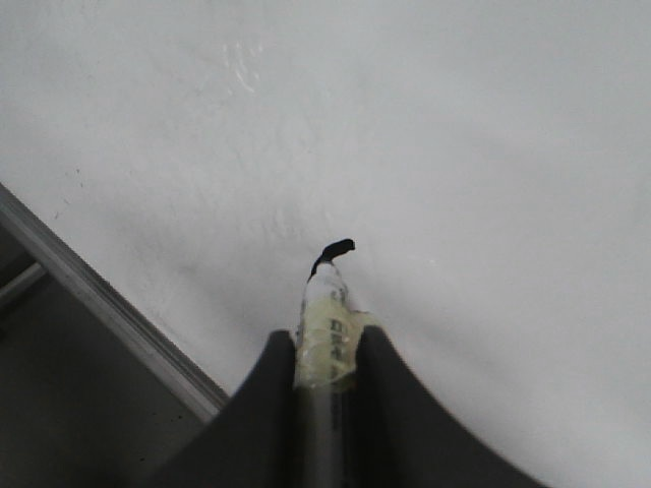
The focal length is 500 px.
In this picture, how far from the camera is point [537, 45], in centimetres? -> 15.7 cm
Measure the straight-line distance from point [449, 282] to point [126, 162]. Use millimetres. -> 162 mm
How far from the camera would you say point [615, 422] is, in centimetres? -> 15.9 cm
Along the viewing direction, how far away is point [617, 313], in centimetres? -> 15.5 cm
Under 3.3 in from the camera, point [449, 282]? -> no
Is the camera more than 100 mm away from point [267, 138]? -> yes
